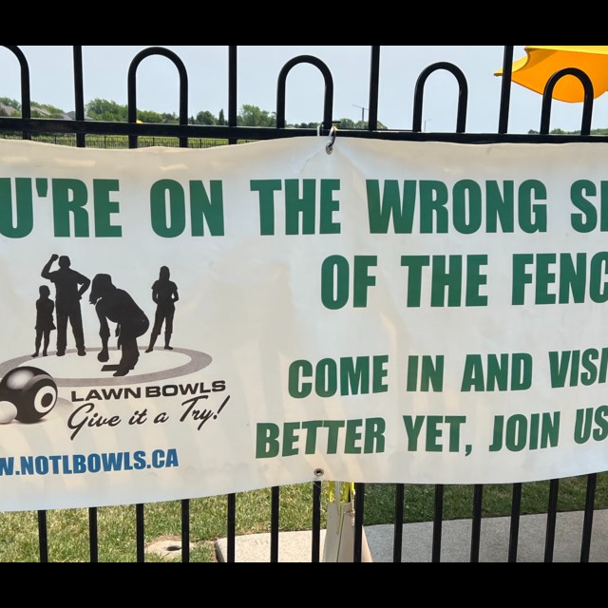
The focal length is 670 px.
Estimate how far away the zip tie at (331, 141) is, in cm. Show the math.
Opposite edges: (334, 125), (327, 154)
Real size ≈ 9.2 cm
Size in pixels = √((334 - 327)² + (154 - 125)²) = 30 px
Depth = focal length × real size / size in pixels = 670 × 9.2 / 30 = 205.5 cm
